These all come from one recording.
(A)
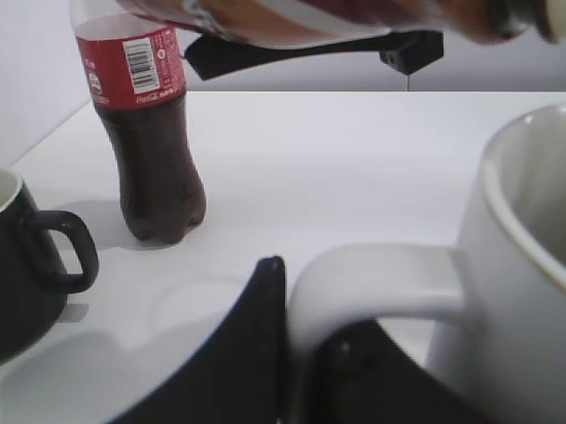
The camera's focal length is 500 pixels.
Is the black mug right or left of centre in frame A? left
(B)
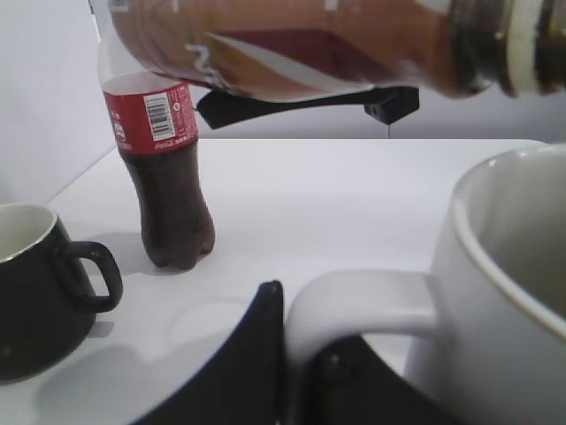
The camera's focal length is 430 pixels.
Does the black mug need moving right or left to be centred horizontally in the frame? right
